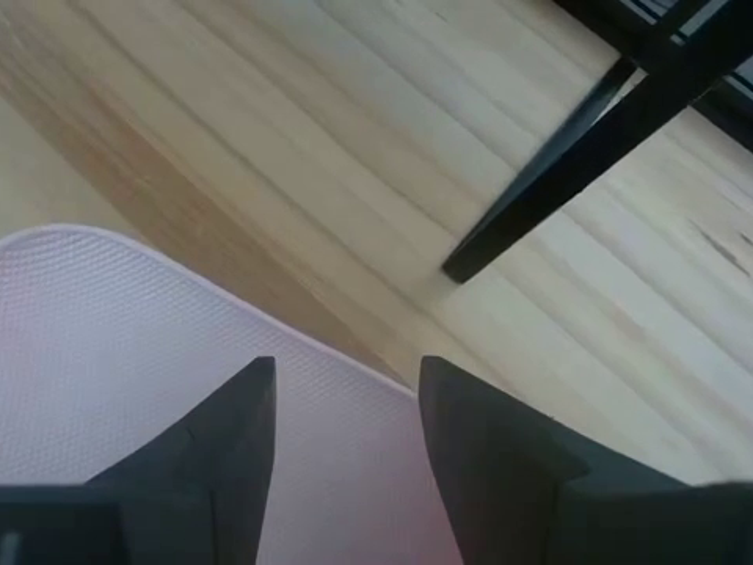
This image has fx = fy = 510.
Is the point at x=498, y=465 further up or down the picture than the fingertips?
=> down
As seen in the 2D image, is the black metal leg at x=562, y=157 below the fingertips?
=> no
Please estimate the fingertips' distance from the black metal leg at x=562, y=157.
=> 88 mm
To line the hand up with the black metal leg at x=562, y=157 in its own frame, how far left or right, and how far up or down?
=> 61 mm right, 39 mm up
